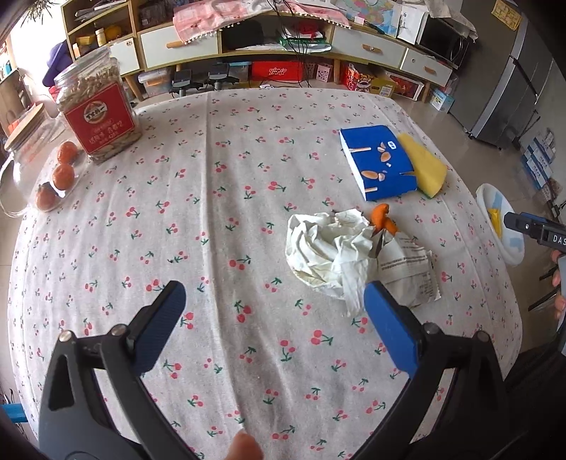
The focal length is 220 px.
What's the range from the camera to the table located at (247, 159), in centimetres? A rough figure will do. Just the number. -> 24
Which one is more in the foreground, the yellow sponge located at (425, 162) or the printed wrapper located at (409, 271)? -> printed wrapper
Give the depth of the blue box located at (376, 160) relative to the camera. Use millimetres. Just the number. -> 220
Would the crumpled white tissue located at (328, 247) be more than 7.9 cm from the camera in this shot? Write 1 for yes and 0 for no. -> 1
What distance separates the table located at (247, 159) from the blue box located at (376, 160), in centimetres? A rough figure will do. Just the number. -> 15
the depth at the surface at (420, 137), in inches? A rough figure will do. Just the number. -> 12
